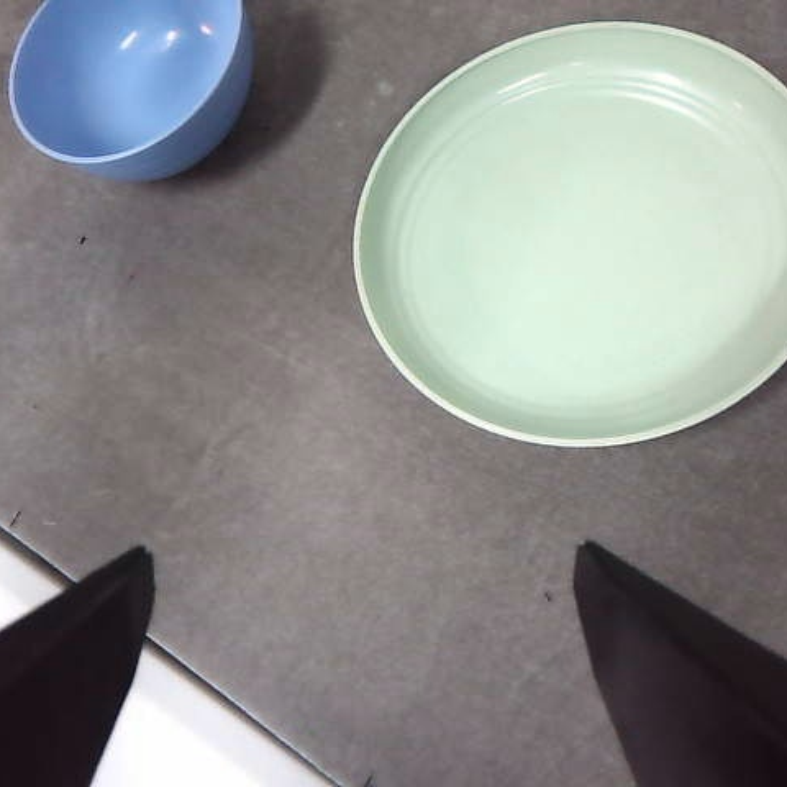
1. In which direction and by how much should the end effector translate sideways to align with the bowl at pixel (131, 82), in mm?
left 136 mm
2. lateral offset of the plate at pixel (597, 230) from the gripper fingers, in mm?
right 107 mm
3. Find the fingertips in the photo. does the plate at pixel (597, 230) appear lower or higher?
higher
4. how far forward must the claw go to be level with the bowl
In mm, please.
369 mm
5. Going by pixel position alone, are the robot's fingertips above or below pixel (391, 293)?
below
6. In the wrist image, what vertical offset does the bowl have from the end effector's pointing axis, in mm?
up 83 mm
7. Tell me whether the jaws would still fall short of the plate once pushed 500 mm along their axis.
no
